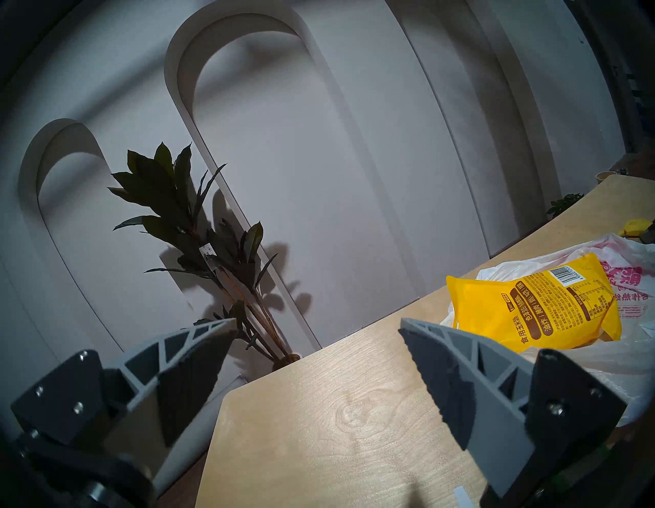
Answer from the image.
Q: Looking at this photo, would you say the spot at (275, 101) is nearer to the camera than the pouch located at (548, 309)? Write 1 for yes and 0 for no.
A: 0
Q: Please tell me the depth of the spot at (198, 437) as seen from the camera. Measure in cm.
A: 127.5 cm
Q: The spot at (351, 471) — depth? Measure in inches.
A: 10.6 in
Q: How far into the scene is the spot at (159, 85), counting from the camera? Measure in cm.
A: 109.5 cm
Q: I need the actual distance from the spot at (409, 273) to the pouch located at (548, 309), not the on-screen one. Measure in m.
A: 1.437 m
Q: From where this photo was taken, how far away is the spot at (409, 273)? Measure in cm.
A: 167.2 cm
